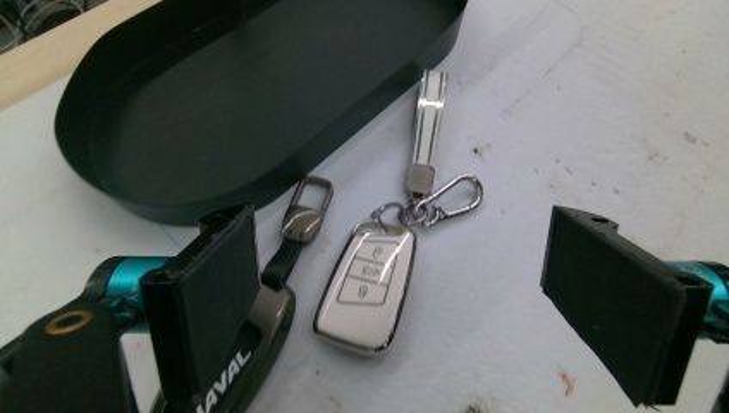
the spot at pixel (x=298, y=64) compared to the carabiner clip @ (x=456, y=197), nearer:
The carabiner clip @ (x=456, y=197)
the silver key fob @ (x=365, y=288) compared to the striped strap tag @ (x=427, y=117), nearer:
The silver key fob
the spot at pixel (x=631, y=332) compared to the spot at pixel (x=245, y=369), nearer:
The spot at pixel (x=631, y=332)
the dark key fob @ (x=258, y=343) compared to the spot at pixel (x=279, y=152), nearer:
The dark key fob @ (x=258, y=343)
